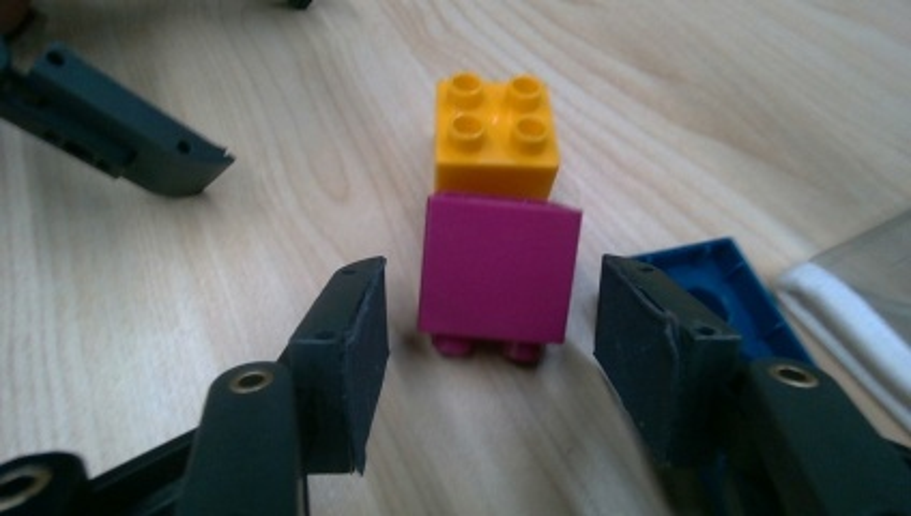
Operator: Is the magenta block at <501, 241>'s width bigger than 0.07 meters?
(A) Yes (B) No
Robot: (B)
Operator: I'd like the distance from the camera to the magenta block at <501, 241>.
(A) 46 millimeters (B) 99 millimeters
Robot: (B)
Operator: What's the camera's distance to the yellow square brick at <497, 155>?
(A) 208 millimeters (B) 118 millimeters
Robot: (B)
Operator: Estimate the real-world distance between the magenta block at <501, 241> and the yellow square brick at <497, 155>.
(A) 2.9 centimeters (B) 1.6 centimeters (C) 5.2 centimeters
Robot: (A)
